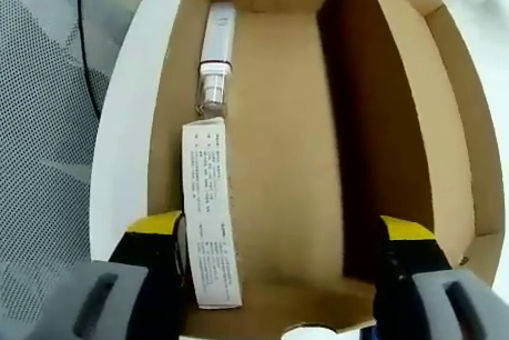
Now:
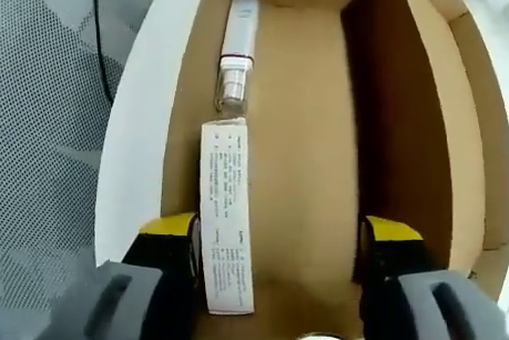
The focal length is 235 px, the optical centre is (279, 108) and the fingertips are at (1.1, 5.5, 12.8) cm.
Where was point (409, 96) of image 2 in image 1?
[383, 90]
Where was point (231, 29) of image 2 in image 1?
[209, 37]
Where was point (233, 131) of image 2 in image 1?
[212, 130]
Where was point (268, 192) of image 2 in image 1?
[250, 189]
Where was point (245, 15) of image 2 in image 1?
[222, 22]
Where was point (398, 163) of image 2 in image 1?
[378, 157]
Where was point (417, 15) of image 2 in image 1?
[388, 11]
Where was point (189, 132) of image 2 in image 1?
[170, 135]
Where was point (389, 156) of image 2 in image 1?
[369, 150]
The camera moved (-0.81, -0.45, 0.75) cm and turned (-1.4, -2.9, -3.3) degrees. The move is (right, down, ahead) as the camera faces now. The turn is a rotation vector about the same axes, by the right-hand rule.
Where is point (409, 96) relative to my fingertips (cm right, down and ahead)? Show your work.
In image 1: (383, 90)
Lens distortion: too large to triangulate
Depth by eye ≈ 15.3 cm
Right of the camera ≈ 9.5 cm
Down from the camera ≈ -0.9 cm
Offset = (right, down, depth) - fingertips = (9.5, -0.9, 15.3) - (1.1, 5.5, 12.8) = (8.4, -6.4, 2.5) cm
Would the fingertips close on that exact spot? no
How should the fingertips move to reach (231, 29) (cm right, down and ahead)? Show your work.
In image 1: (209, 37)
Lens distortion: small
With the camera's turn undone = (209, 37) rotated by (1.4, 2.9, 3.3) degrees = (226, 28)
Shift in x = 226 - 231 = -5 px, too small to triangulate
Depth by eye ≈ 20.2 cm
Right of the camera ≈ -4.4 cm
Down from the camera ≈ -7.2 cm
Offset = (right, down, depth) - fingertips = (-4.4, -7.2, 20.2) - (1.1, 5.5, 12.8) = (-5.5, -12.7, 7.4) cm
Would the fingertips close on that exact spot? no
